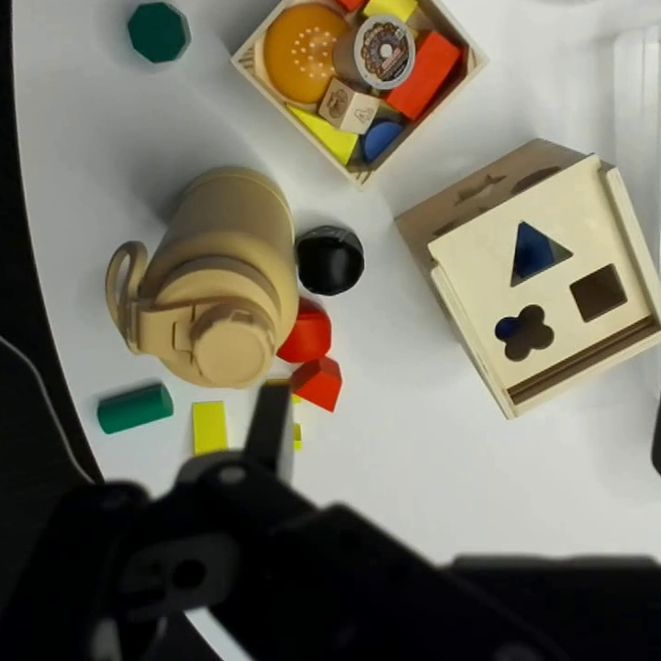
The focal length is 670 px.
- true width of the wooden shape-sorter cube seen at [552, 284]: 5.7 inches
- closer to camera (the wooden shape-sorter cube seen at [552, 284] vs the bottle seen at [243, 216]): the bottle
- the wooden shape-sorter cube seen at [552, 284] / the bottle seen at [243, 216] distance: 9.0 inches
